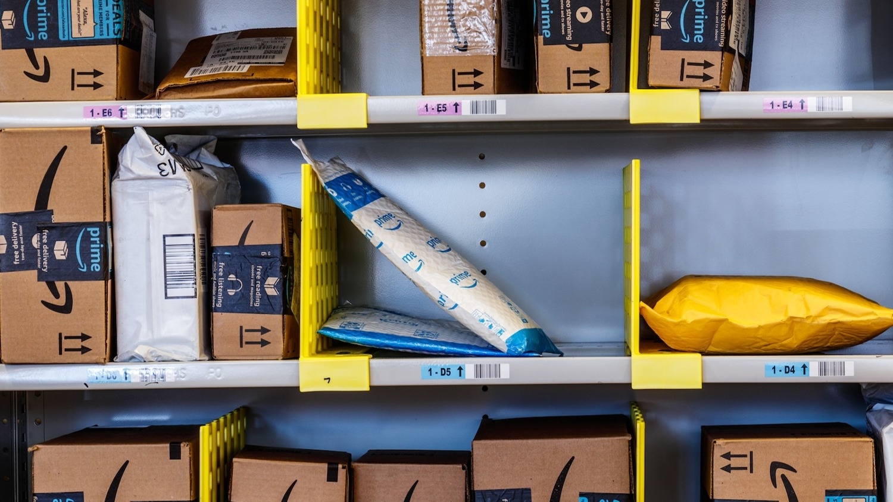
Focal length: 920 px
Q: The barcode at (180, 266) — depth?
A: 39.2 inches
Q: Please report the distance between the lens and the cardboard box at (253, 281).
A: 39.1 inches
Q: how far behind the white and blue triangular package at (431, 264), depth-wise, is the surface at (536, 192)?
A: 6.2 inches
Q: Say the depth of the yellow plastic bracket at (646, 354).
A: 38.8 inches
Q: Need depth of the label with barcode at (810, 369) from the camera.
A: 37.7 inches
Q: Please estimate how far the cardboard box at (253, 281) lies from the white and blue triangular package at (431, 264).
A: 7.6 inches
Q: I'd like the distance from the camera to the package on lower shelf at (165, 244).
A: 39.2 inches
